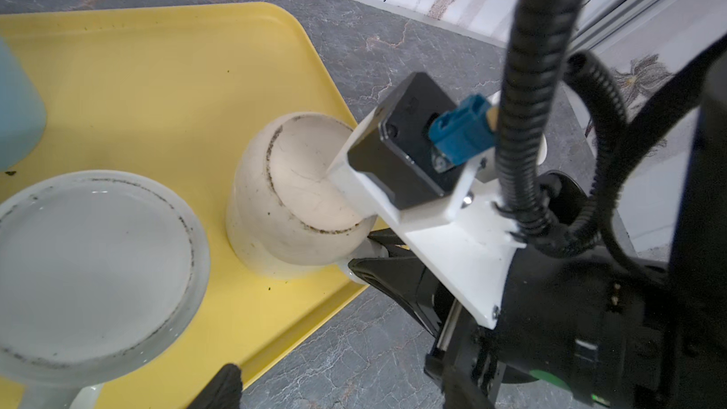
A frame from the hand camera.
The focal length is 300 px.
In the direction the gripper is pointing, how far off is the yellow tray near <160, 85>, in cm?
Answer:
19.0 centimetres
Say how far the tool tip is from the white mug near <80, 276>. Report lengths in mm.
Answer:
107 millimetres
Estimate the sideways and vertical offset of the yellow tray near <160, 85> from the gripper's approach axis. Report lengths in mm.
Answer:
left 141 millimetres, up 63 millimetres
